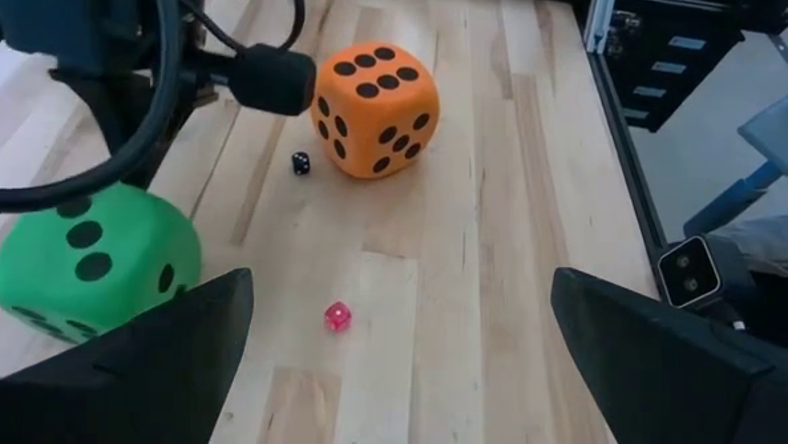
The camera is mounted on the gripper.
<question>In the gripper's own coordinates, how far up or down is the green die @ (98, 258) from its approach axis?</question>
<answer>42 millimeters down.</answer>
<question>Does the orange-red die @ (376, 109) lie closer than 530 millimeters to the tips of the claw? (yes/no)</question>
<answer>Yes.</answer>
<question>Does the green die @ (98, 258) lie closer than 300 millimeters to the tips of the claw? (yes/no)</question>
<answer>Yes.</answer>
